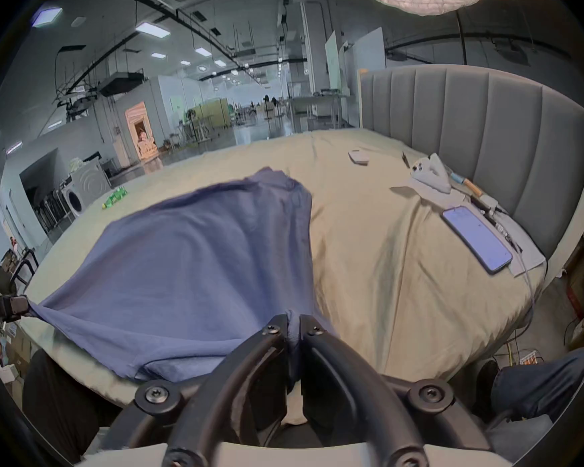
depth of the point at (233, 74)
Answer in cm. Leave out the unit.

497.1

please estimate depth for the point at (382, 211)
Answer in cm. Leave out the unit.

33.8

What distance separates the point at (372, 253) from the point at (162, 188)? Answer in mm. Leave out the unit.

774

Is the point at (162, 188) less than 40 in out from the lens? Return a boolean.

True

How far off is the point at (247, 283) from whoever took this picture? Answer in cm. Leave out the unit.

22.1

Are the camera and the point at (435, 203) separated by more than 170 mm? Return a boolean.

True

